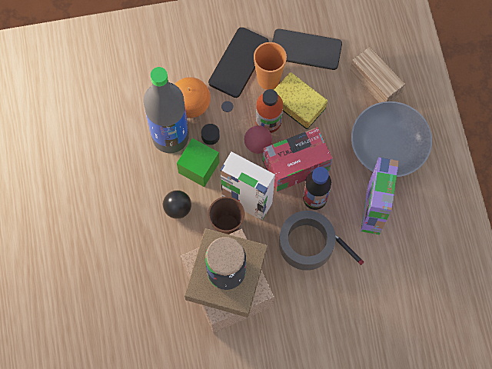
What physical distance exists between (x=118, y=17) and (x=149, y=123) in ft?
1.077

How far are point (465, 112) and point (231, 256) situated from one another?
142.4 centimetres

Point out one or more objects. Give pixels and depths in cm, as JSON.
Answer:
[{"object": "box", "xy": [296, 158], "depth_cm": 195.3}, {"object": "cup", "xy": [226, 214], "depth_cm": 199.2}]

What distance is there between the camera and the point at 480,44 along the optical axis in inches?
117.70

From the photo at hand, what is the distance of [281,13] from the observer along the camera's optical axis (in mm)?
2138

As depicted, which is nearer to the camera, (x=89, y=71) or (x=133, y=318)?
(x=133, y=318)

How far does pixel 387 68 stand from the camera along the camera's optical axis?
2.037m

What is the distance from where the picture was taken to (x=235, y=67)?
208.9 centimetres

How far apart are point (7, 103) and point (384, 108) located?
778mm

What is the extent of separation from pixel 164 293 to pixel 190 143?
299 millimetres

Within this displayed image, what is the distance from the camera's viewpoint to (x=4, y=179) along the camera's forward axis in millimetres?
2018

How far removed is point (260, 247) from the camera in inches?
72.31

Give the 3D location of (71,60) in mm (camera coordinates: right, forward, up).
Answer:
(-366, 2101, 261)

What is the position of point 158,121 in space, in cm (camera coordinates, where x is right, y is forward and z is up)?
(-16.4, 187.7, 11.8)

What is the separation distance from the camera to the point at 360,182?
2019 millimetres

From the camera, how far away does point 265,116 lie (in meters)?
1.969

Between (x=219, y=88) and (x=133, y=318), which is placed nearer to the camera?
(x=133, y=318)
